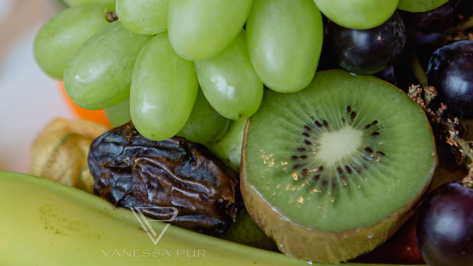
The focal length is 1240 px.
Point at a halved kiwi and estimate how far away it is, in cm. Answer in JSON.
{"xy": [335, 165], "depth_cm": 29.6}
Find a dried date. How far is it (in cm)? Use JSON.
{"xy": [165, 178], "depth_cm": 30.9}
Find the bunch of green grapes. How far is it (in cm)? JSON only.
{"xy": [241, 2], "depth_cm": 29.4}
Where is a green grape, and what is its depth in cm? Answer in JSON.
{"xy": [285, 35], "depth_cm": 29.0}
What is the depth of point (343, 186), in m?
0.29
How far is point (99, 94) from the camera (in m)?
0.32
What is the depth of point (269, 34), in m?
0.29
